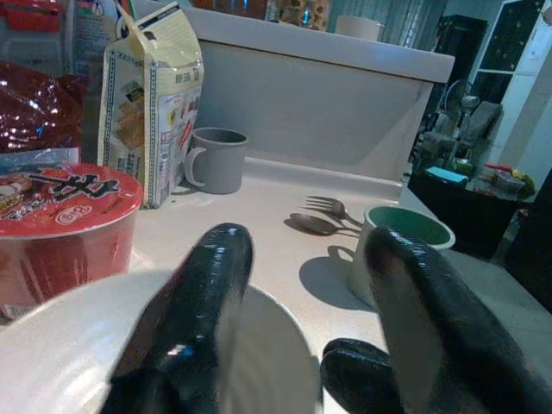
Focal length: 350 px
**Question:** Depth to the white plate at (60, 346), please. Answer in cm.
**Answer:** Approximately 17.6 centimetres

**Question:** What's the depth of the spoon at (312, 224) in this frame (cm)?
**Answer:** Approximately 47.5 centimetres

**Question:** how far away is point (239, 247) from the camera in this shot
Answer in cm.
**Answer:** Approximately 8.3 centimetres

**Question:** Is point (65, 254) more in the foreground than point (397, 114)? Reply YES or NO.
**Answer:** YES

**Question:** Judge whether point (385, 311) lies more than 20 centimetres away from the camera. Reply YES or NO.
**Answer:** NO

